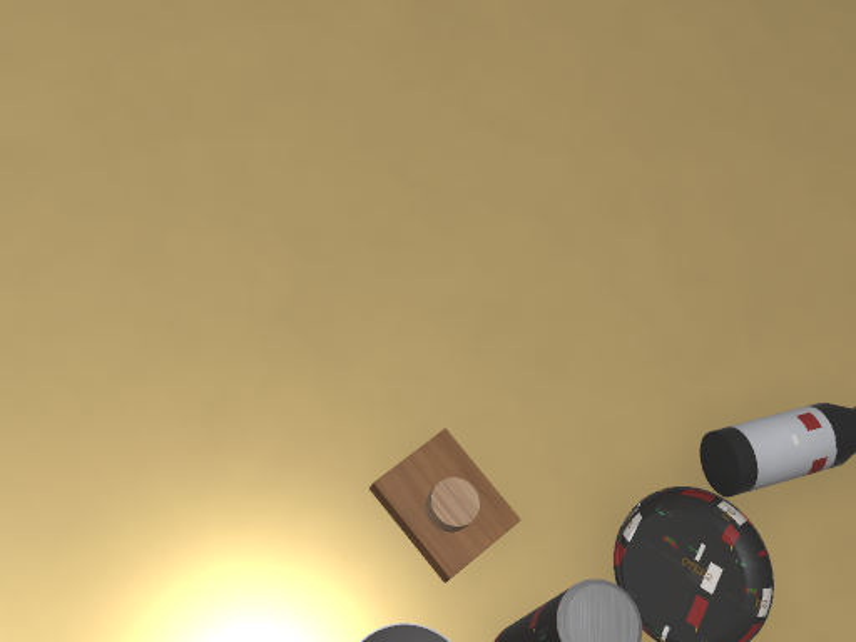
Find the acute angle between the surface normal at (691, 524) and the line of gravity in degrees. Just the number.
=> 0
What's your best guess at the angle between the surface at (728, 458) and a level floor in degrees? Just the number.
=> 89
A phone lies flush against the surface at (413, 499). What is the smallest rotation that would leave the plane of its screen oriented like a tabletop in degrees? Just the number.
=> 0
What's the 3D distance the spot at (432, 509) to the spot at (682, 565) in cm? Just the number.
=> 19.4
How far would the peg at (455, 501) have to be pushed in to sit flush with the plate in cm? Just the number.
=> 1.5
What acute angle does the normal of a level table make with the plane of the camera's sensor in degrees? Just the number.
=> 61
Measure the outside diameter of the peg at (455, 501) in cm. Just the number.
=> 3.4
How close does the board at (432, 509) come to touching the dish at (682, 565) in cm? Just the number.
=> 6.8
